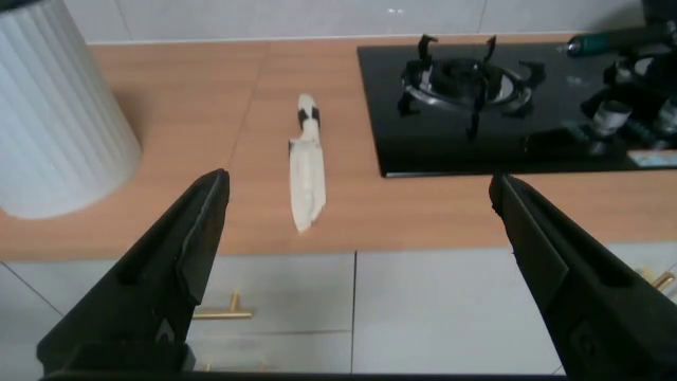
The width across the knife works out to 4 cm.
The distance from the camera to the holder comes out to 32 cm.
From the lens, the knife is about 38 cm away.
